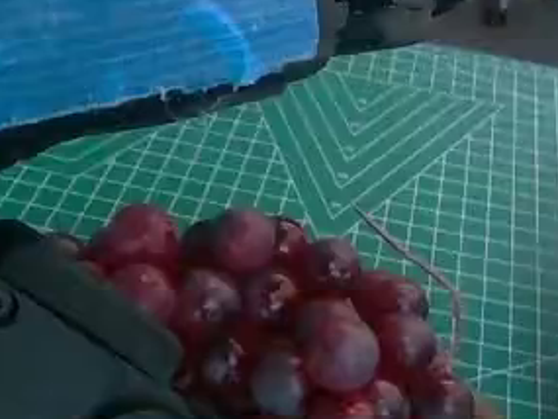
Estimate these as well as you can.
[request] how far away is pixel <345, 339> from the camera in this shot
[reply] around 183 mm
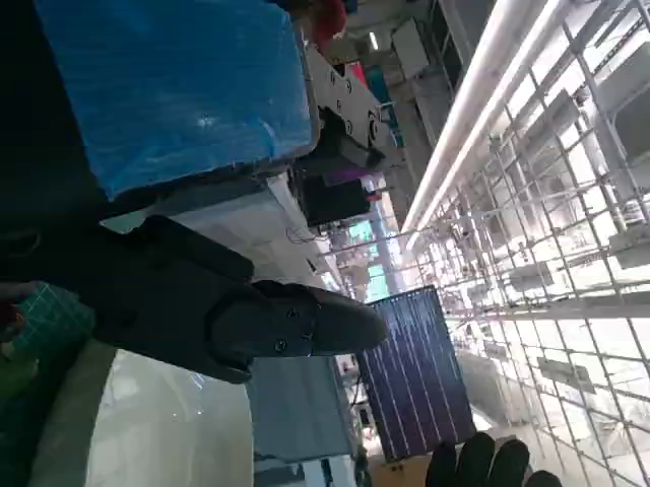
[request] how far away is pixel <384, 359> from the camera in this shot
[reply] around 1472 mm
